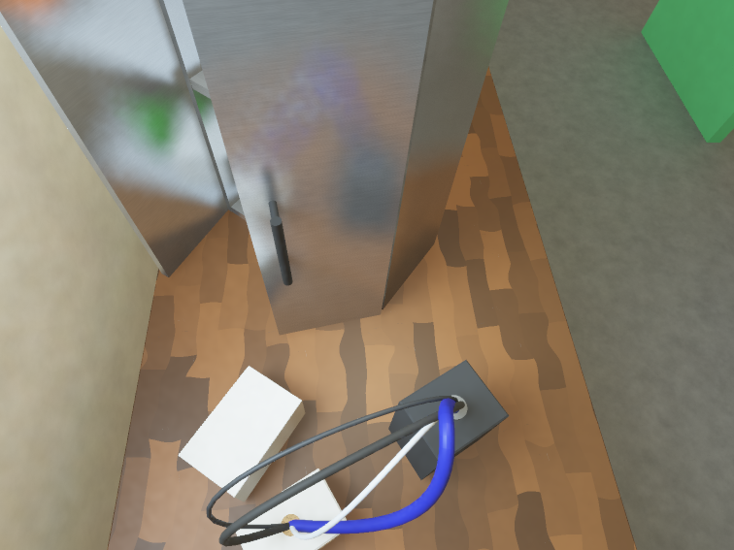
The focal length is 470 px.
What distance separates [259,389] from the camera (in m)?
0.60

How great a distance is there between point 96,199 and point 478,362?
2.099 ft

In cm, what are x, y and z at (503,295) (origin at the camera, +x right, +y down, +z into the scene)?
(22.5, 3.4, 77.1)

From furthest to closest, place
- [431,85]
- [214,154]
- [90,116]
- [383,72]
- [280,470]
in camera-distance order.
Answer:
[214,154], [280,470], [90,116], [431,85], [383,72]

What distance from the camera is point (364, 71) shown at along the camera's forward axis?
13.89 inches

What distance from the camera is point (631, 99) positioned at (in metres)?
2.35

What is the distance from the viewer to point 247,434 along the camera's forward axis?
0.57 meters

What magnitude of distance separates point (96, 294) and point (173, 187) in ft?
0.69

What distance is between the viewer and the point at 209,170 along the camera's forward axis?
0.73 meters

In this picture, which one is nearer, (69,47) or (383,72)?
(383,72)

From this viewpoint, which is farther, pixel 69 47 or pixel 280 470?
pixel 280 470

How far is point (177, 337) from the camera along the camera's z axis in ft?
2.32

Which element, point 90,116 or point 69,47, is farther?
point 90,116

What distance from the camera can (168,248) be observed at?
0.72 meters

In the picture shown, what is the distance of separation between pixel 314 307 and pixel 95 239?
1.182 ft

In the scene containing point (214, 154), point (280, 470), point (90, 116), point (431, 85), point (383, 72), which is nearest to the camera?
point (383, 72)

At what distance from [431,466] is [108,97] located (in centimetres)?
54.8

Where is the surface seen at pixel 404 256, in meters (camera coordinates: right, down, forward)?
(0.054, -0.026, 0.673)

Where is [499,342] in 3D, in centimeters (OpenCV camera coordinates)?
(20.6, 10.6, 72.7)

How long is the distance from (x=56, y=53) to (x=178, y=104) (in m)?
0.18

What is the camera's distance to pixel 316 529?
1.681ft

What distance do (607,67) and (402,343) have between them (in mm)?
2435

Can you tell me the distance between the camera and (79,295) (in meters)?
0.66
